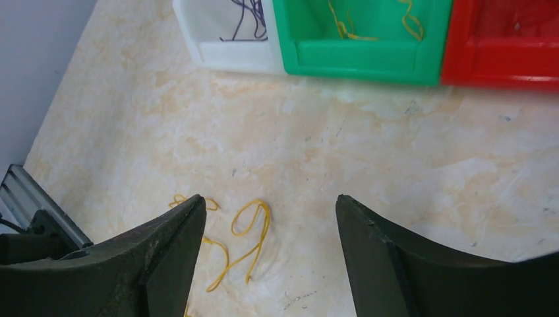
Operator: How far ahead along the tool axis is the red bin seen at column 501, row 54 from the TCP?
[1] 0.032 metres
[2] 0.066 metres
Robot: 2
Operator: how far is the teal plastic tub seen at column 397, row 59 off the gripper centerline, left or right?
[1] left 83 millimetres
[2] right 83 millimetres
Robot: 2
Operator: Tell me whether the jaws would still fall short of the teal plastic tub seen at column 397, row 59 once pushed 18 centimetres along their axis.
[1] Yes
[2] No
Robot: 2
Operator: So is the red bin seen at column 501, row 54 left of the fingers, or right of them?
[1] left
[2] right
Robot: 2
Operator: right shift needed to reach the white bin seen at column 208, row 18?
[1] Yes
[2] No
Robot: 2
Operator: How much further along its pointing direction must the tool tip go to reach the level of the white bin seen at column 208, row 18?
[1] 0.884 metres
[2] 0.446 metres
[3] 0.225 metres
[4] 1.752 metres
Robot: 3
